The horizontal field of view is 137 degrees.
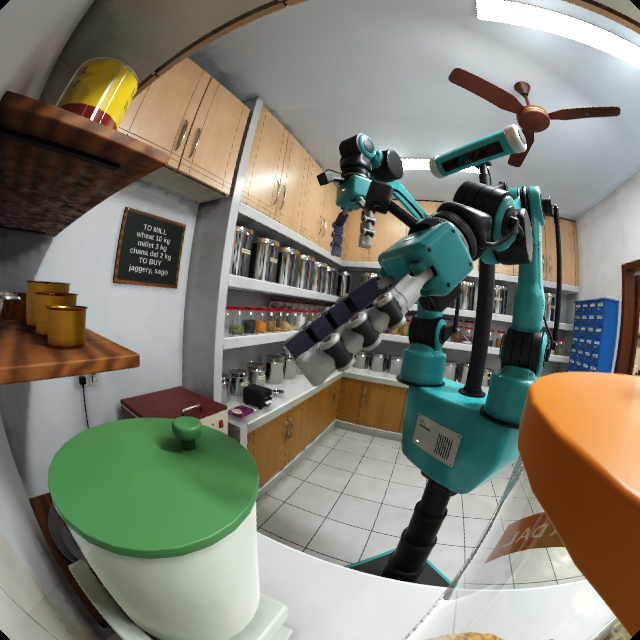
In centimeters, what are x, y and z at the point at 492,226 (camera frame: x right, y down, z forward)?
(18.5, -10.0, 23.5)

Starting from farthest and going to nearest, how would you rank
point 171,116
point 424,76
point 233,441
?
point 424,76
point 171,116
point 233,441

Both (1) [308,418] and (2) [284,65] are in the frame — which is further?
(1) [308,418]

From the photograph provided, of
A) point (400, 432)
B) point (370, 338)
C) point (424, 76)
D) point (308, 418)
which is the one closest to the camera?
point (370, 338)

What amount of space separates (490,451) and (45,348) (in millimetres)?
910

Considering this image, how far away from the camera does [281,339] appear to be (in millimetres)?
2118

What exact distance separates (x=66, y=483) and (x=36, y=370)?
0.568ft

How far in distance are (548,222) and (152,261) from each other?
3.82 meters

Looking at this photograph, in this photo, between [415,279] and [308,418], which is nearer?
[415,279]

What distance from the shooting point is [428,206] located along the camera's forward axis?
110.14 inches

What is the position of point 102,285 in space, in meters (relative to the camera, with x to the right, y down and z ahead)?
(-1.076, -0.171, 1.015)

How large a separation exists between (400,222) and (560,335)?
2.52 meters

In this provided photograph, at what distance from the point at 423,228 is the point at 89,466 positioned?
382 millimetres

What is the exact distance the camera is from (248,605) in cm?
16.4

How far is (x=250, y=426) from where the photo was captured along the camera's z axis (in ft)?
4.83

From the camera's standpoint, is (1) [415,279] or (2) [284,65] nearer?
(1) [415,279]

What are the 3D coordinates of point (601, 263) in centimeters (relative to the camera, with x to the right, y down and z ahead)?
(282.7, -56.7, 157.9)

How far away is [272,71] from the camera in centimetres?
111.8

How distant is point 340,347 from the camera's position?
0.18 metres

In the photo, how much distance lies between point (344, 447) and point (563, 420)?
2929 mm

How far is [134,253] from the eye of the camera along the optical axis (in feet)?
3.77

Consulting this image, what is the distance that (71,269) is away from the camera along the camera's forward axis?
84.3 cm

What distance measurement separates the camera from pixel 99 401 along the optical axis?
1.02 m
